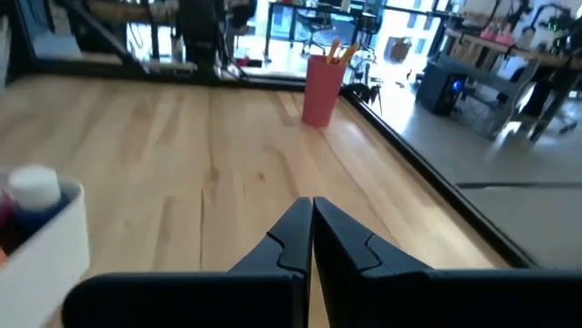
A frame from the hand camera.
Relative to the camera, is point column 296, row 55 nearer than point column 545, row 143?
nope
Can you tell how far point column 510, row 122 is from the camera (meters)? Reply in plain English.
Relative to the camera, point column 510, row 122 sits at a depth of 3.05 meters.
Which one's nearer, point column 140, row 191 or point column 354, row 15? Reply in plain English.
When point column 140, row 191 and point column 354, row 15 are compared by distance to the camera, the closer is point column 140, row 191.
